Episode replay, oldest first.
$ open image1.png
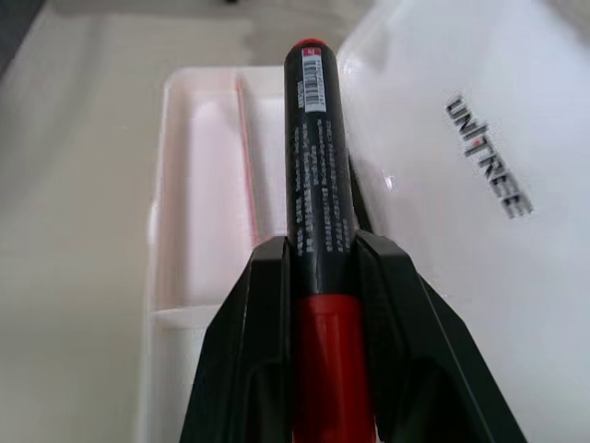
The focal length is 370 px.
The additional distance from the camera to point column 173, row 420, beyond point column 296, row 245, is 1.4 in.
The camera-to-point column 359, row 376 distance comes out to 2.8 in.
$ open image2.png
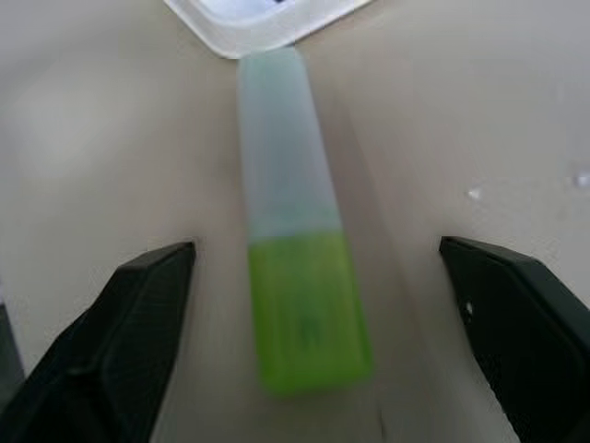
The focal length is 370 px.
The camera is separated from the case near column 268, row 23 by 5.2 in.
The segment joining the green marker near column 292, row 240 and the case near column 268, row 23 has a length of 3.4 in.
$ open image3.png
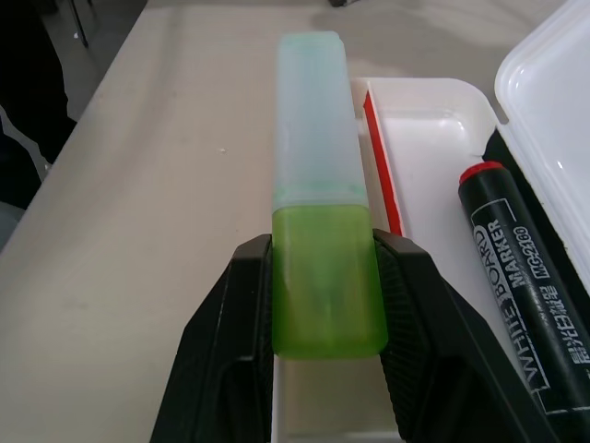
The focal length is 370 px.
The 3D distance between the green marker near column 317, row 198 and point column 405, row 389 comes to 1.9 in.
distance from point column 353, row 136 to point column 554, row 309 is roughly 3.0 in
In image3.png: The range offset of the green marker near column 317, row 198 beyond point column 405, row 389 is 1.0 in.
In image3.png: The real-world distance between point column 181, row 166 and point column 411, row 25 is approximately 7.2 in.
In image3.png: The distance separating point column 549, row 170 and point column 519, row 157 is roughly 0.4 in.
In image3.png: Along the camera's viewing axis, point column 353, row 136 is 4.4 in out.
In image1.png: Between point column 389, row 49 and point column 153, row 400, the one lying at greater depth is point column 389, row 49.
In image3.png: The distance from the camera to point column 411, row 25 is 9.3 in.
